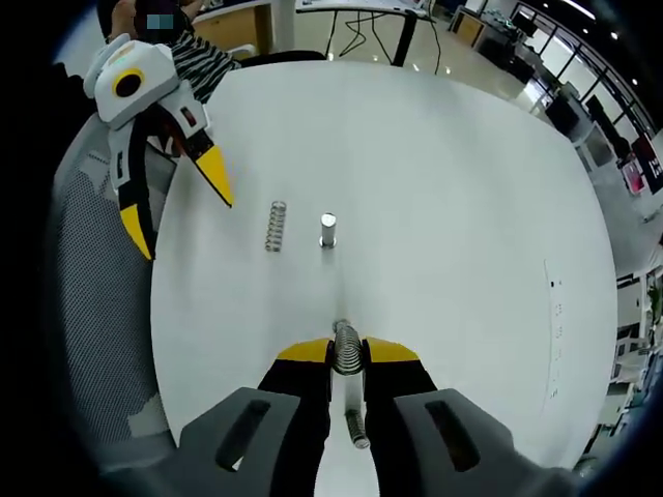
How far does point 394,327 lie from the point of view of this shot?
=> 8.0 inches
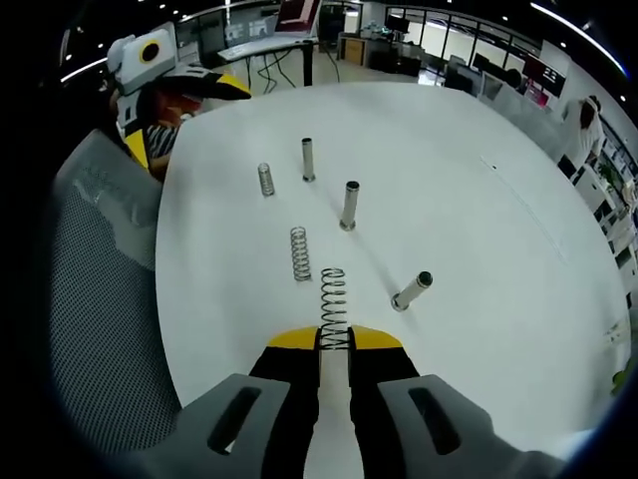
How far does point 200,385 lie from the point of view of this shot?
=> 5.1 inches
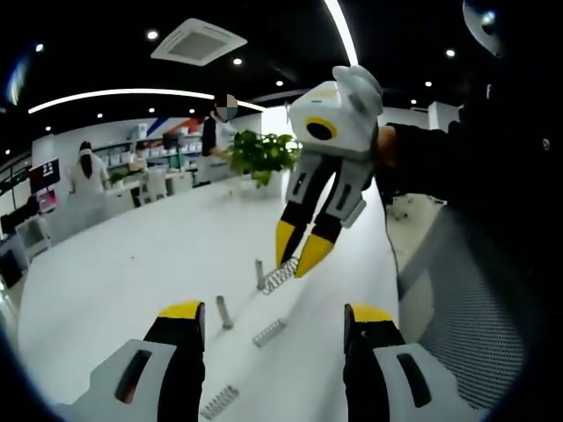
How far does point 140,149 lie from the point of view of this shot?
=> 132.1 inches
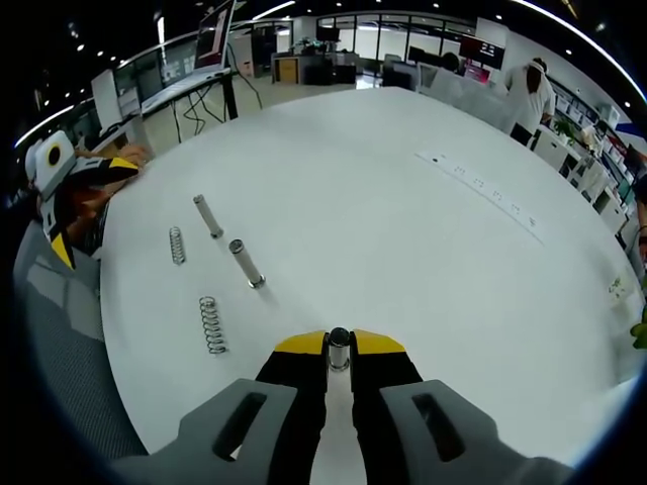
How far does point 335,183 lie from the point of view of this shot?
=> 11.4 inches
